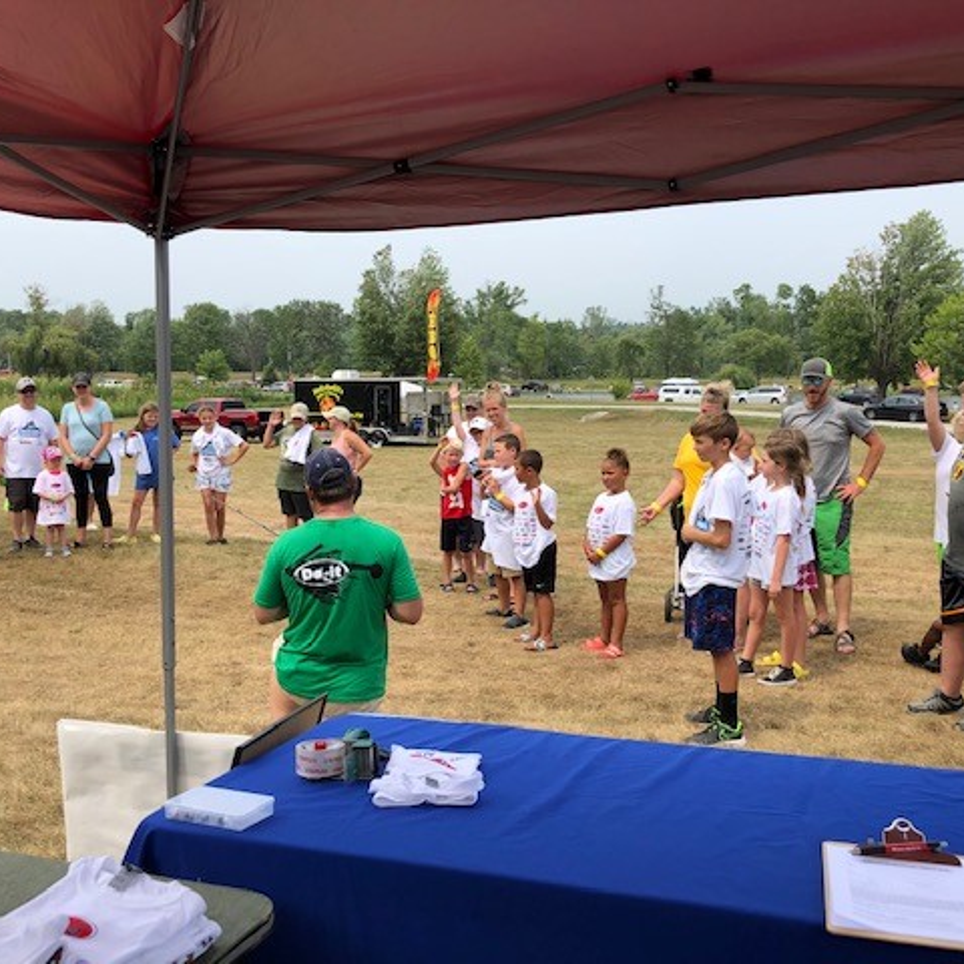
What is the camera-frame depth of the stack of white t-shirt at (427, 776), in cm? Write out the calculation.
Opposite edges: (369, 784), (485, 784)
True size across the view: about 28.8 cm
Apparent size = 485 - 369 = 116 px
Focal length: about 950 px
Depth = focal length * true size / apparent size = 950 * 28.8 / 116 = 235.9 cm
